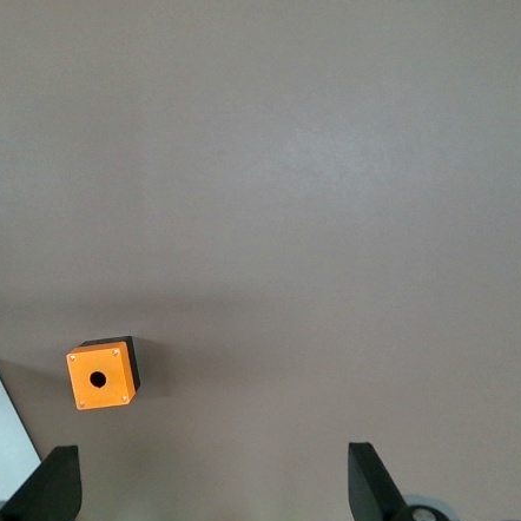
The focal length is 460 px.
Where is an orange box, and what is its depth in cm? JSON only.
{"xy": [104, 374], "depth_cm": 58.5}
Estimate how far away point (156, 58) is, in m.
0.581
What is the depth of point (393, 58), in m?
0.573
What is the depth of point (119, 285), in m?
0.630
